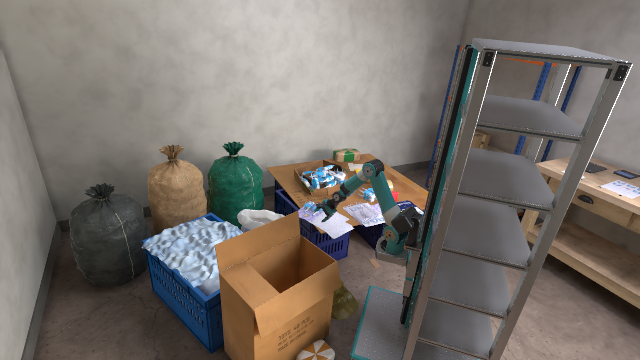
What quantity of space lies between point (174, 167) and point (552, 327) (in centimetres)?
271.1

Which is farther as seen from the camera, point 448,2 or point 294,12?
point 448,2

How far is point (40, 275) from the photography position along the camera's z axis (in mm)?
2173

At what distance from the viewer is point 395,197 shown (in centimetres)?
262.4

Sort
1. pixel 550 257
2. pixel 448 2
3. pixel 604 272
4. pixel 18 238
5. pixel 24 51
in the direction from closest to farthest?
pixel 18 238 < pixel 24 51 < pixel 604 272 < pixel 550 257 < pixel 448 2

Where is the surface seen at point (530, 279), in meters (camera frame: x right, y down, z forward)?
(0.806, 0.381, 1.342)

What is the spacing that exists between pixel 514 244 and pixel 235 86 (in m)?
2.338

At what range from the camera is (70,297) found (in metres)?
2.194

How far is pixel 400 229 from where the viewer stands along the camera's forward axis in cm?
145.7

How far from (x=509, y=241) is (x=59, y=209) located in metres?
3.056

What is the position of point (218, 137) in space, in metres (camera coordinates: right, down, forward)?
(-0.877, -0.367, 3.027)

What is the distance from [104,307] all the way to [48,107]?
140.4cm

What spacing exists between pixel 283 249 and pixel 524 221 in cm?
203.1

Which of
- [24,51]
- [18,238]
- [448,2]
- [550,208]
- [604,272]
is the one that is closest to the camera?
[550,208]

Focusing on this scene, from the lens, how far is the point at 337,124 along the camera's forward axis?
353.2 centimetres

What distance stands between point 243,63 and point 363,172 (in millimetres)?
1604

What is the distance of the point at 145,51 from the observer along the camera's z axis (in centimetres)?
250.9

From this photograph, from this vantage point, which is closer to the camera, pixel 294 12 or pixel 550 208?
pixel 550 208

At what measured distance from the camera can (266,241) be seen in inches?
73.16

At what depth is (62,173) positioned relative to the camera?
260.1 cm

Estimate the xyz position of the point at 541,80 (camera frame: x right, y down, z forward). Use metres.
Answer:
(1.676, -0.753, 2.653)

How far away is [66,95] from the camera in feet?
7.902

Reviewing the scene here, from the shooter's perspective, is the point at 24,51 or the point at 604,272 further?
the point at 604,272
